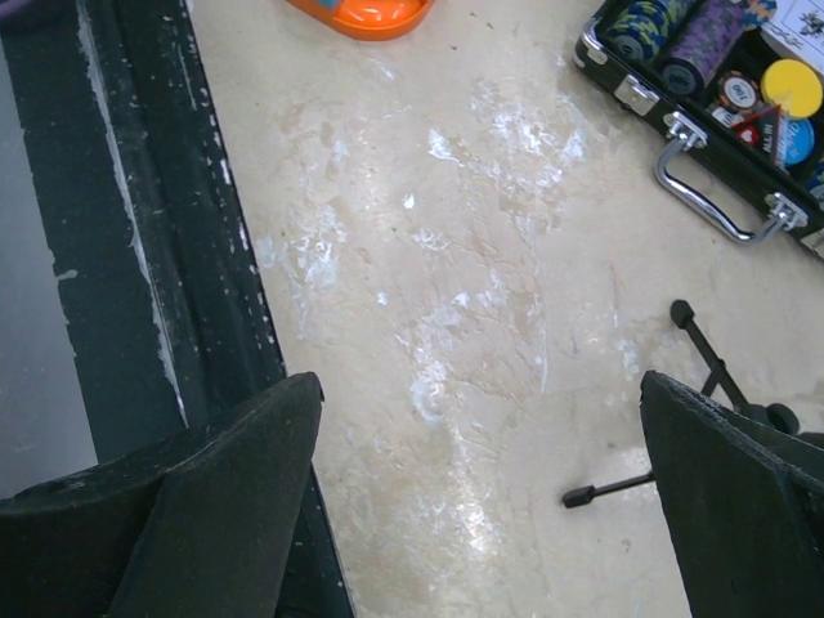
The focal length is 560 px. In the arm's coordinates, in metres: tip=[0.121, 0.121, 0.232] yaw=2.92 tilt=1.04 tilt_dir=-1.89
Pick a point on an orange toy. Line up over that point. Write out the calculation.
Orange toy: at (366, 26)
Where the gripper would land: (421, 432)
Offset right in the image ≈ -0.048 m
Offset up in the image ≈ 0.277 m
Image right, in the arm's axes = (cos(yaw), sin(yaw)) = (cos(2.92), sin(2.92)) = (-0.976, 0.220)
Image up, in the arm's axes = (-sin(yaw), cos(yaw)) = (-0.220, -0.976)
Move = offset right * image right + offset up * image up = -0.048 * (-0.976, 0.220) + 0.277 * (-0.220, -0.976) = (-0.014, -0.281) m
Goal = tip + move = (0.121, 0.121) + (-0.014, -0.281) = (0.107, -0.160) m
Distance to move = sqrt((-0.014)^2 + (-0.281)^2) = 0.281 m
Lined up before the move (within 0.02 m)? 0.281 >= 0.02, so no
